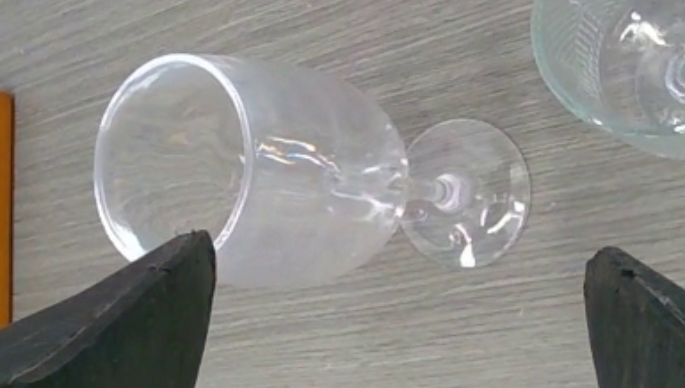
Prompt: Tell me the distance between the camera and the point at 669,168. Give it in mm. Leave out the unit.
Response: 300

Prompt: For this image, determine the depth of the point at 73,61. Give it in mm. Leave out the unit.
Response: 508

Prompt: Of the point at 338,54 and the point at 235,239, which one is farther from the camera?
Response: point at 338,54

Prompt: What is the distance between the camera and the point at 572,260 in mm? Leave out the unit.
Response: 321

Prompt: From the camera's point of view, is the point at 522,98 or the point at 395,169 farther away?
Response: point at 522,98

